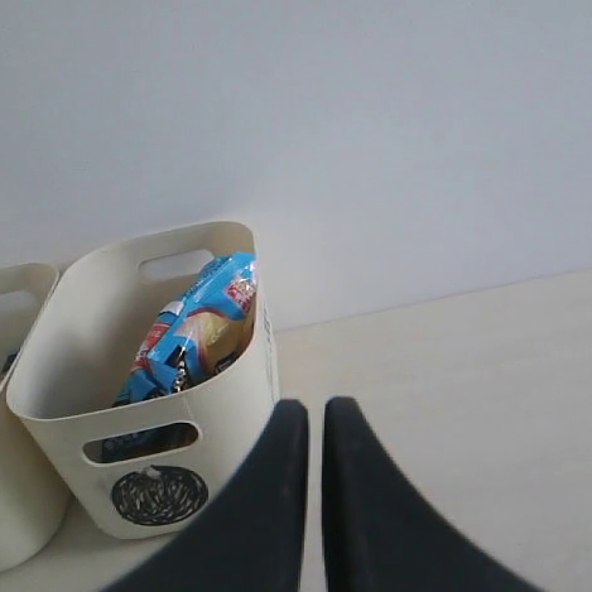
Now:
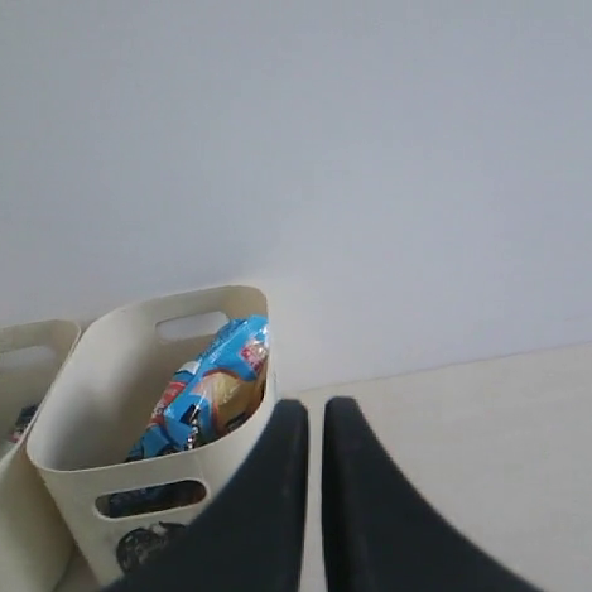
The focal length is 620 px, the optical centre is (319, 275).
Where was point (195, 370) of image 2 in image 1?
[178, 310]
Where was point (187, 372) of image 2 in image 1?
[170, 313]
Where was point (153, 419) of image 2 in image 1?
[137, 363]
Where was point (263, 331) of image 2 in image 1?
[249, 268]
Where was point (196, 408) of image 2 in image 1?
[182, 349]
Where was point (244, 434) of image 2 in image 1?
[234, 376]
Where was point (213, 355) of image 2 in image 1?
[198, 294]
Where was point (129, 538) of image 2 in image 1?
[123, 482]
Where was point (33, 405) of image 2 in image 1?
[15, 353]
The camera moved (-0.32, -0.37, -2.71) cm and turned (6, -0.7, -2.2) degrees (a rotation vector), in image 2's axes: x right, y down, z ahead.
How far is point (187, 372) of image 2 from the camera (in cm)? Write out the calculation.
Same point in image 1: (170, 313)
Lens distortion: small
Without the rotation = (170, 313) rotated by (-6, 0.7, 2.2) degrees = (174, 373)
Parallax in x = 174 - 187 = -13 px
Pixels from centre = 174 - 319 = -145 px
Depth = (focal length · move right - pixels from centre · move ahead) / parallax = (620 · (-0.32) - (-145) · (-2.71)) / (-13) = (-198.4 - 392.95) / (-13) = -591.35 / (-13) = 45.5 cm
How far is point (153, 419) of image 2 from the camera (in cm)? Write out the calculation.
Same point in image 1: (137, 363)
Lens distortion: small
Without the rotation = (137, 363) rotated by (-6, 0.7, 2.2) degrees = (137, 423)
Parallax in x = 137 - 153 = -16 px
Pixels from centre = 137 - 319 = -182 px
Depth = (focal length · move right - pixels from centre · move ahead) / parallax = (620 · (-0.32) - (-182) · (-2.71)) / (-16) = (-198.4 - 493.22) / (-16) = -691.62 / (-16) = 43.2 cm
